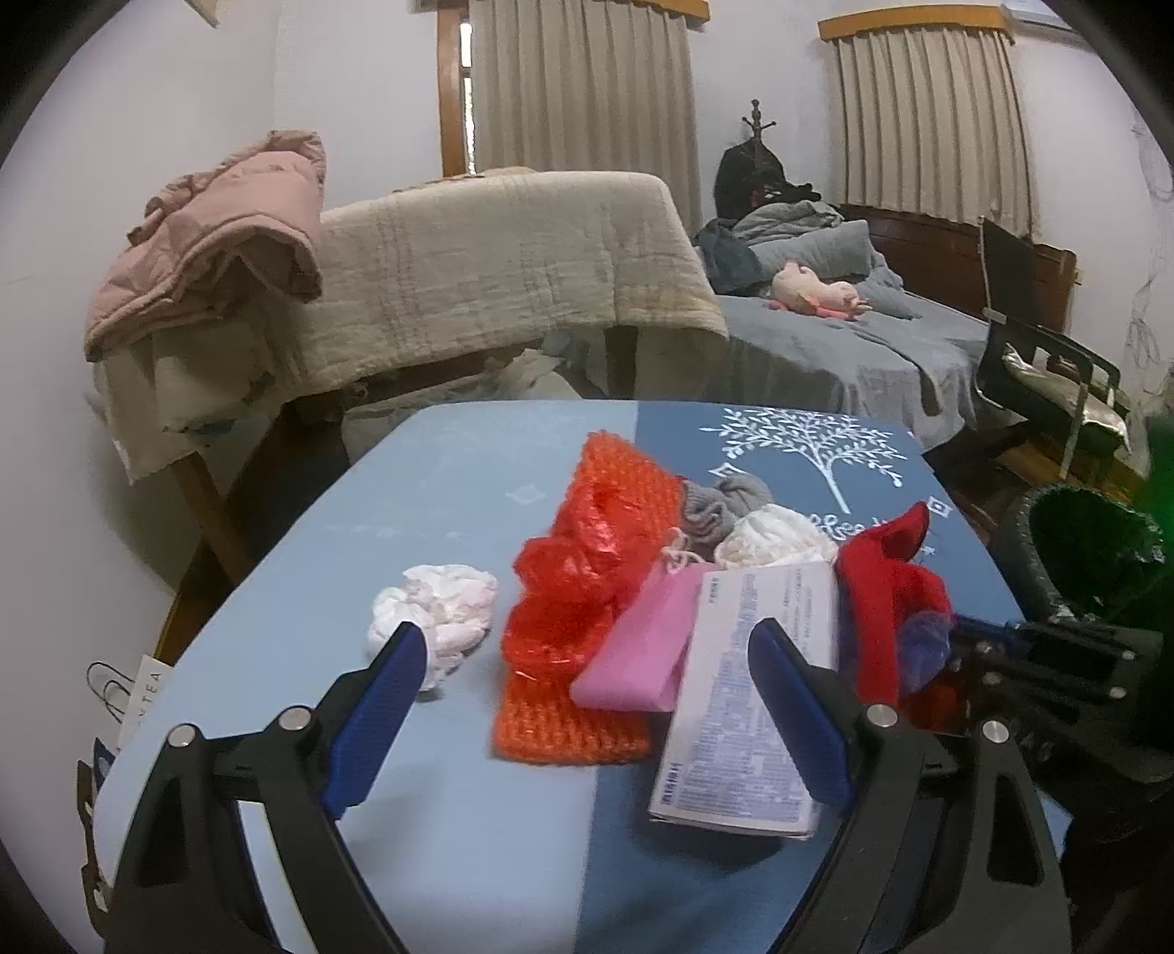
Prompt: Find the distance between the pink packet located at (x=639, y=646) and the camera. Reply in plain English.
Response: The z-distance from the camera to the pink packet located at (x=639, y=646) is 16.9 cm.

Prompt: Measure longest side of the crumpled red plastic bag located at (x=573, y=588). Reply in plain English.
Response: The overall length of the crumpled red plastic bag located at (x=573, y=588) works out to 9.1 cm.

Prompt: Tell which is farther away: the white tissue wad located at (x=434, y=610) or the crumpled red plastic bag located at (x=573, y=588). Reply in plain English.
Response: Ranking the white tissue wad located at (x=434, y=610) and the crumpled red plastic bag located at (x=573, y=588) by depth, the farther comes out as the white tissue wad.

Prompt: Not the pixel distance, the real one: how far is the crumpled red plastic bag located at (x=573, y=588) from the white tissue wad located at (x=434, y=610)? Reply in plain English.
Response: Measured point to point, the crumpled red plastic bag located at (x=573, y=588) and the white tissue wad located at (x=434, y=610) are 8.1 cm apart.

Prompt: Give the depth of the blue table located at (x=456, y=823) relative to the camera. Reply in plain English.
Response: Seen from the camera, the blue table located at (x=456, y=823) lies at a depth of 14.4 cm.

